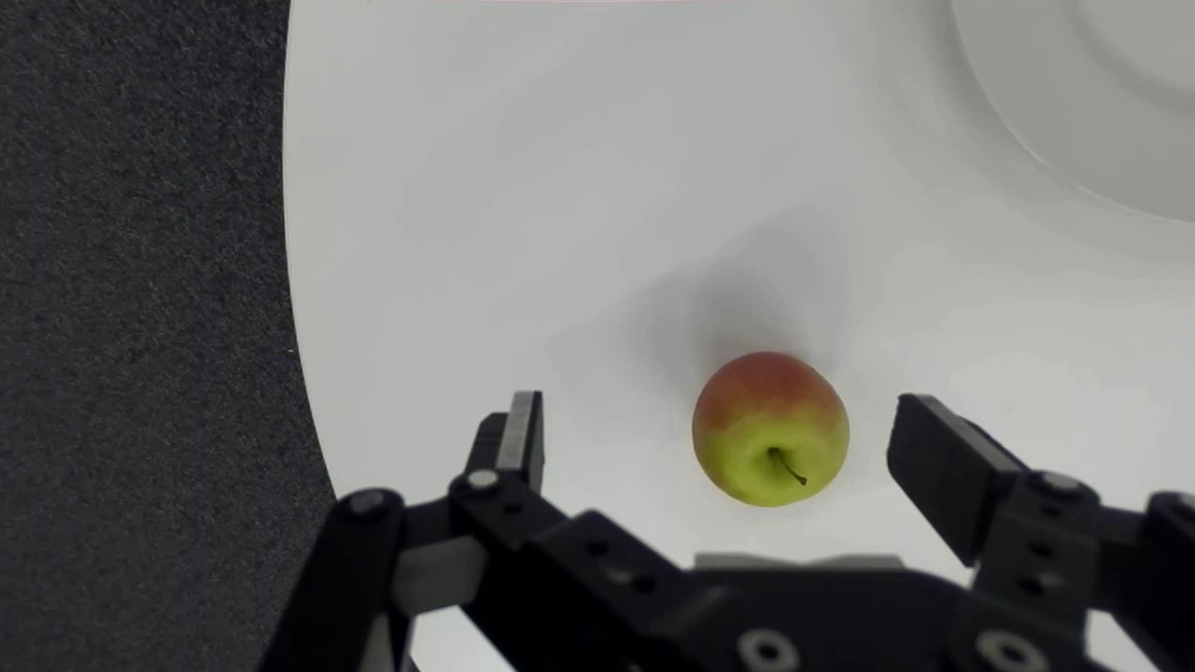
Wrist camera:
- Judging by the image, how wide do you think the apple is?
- That'd be about 64 millimetres.
